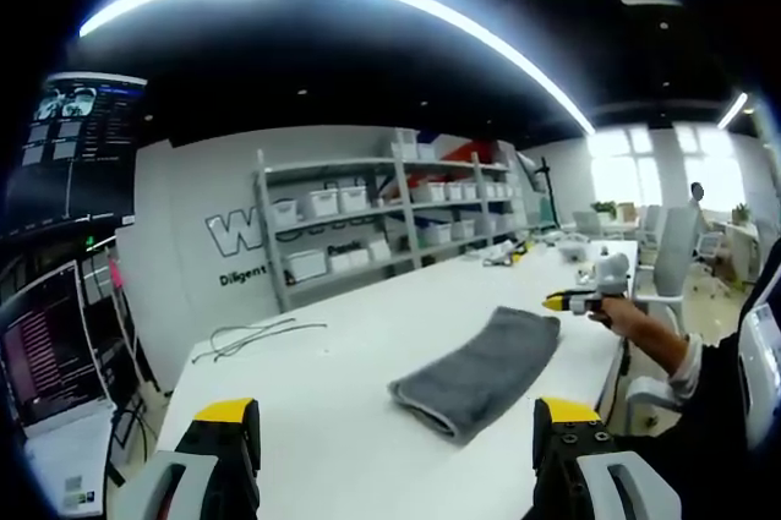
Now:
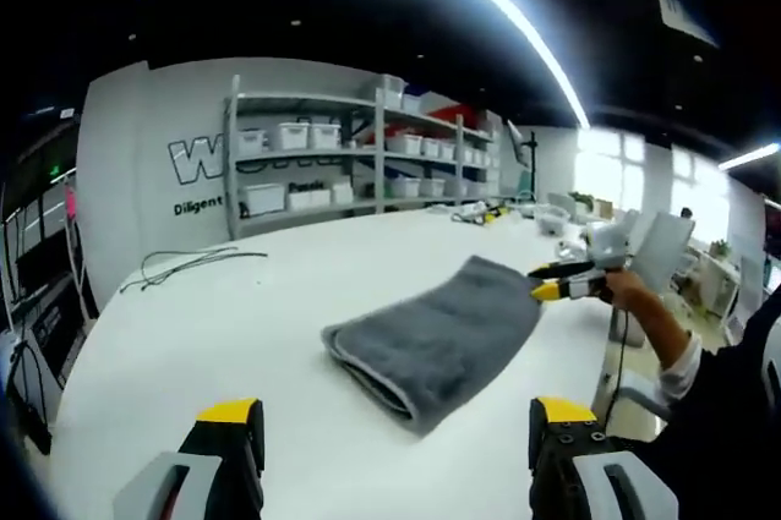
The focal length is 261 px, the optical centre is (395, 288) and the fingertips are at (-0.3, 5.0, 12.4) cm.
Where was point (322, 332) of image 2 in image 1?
[388, 386]
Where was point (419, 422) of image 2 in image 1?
[459, 437]
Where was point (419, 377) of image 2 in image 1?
[458, 407]
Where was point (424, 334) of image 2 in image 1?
[463, 377]
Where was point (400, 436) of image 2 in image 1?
[447, 449]
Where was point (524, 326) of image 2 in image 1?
[540, 358]
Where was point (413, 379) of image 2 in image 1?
[455, 409]
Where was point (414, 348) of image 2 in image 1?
[456, 387]
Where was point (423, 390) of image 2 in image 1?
[461, 415]
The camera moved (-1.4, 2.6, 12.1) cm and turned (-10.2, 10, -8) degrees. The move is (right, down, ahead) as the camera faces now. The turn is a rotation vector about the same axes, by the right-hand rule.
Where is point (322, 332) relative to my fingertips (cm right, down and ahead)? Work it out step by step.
Match in image 1: (388, 386)
Lens distortion: too large to triangulate
Depth: about 29.5 cm
Right of the camera: about -8.5 cm
Down from the camera: about 5.1 cm
From the fingertips = (right, down, depth) - fingertips = (-8.5, 5.1, 29.5) - (-0.3, 5.0, 12.4) = (-8.2, 0.1, 17.1) cm
Between the fingers? no
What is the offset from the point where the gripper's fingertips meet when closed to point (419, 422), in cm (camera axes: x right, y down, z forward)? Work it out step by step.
Match in image 1: (459, 437)
Lens distortion: too large to triangulate
Depth: about 19.8 cm
Right of the camera: about 2.0 cm
Down from the camera: about 11.3 cm
From the fingertips = (right, down, depth) - fingertips = (2.0, 11.3, 19.8) - (-0.3, 5.0, 12.4) = (2.3, 6.3, 7.4) cm
Between the fingers? no
